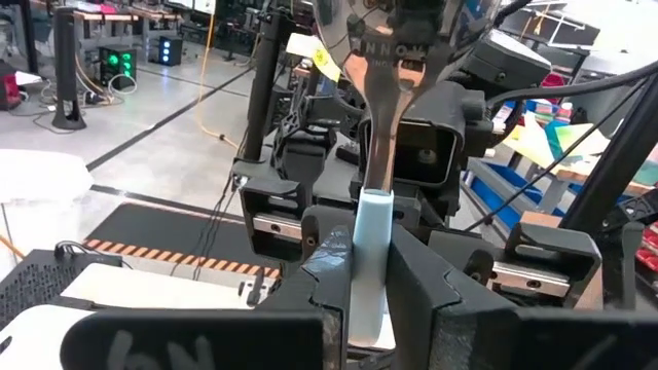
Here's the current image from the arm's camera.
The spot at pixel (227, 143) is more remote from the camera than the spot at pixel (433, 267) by 343 cm.
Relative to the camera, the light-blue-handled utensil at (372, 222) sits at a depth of 9 cm.
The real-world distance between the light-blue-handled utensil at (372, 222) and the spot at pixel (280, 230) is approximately 11 cm.
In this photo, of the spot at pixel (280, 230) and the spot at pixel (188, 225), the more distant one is the spot at pixel (188, 225).
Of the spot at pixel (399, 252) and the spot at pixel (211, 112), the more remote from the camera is the spot at pixel (211, 112).
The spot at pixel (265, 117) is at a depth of 90 cm.
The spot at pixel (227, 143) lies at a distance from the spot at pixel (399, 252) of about 363 cm.
